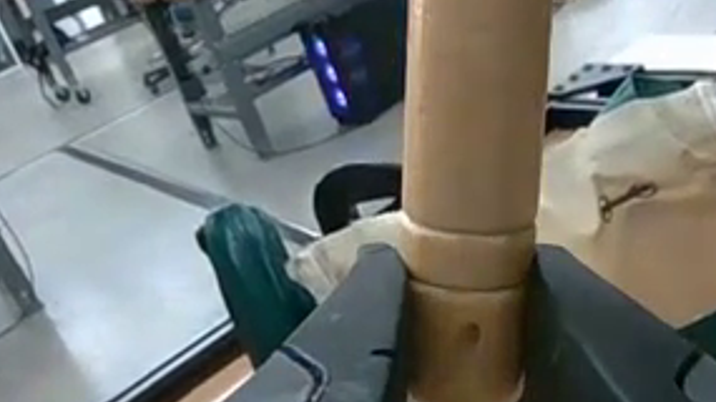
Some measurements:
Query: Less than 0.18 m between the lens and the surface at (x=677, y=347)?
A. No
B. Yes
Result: B
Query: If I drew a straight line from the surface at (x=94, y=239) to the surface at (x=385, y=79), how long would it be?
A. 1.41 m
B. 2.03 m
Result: A
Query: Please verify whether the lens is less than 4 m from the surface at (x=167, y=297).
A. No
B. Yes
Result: B
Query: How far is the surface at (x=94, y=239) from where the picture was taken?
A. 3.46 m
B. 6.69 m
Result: A
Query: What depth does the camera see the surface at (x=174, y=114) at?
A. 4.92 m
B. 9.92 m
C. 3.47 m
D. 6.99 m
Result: A
